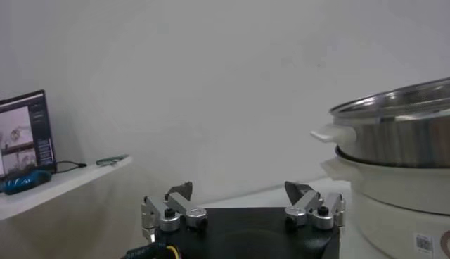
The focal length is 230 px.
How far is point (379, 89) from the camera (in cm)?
64.6
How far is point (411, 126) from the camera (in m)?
0.25
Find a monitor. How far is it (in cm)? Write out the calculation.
Pixel: (27, 150)
Opposite edges: (18, 96), (27, 167)
Apparent size = √((27 − 18)² + (167 − 96)²) = 72 px
Real size ≈ 22.1 cm
Depth = focal length × real size ÷ apparent size = 230 × 22.1 ÷ 72 = 70.6 cm
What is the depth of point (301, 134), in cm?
68.8
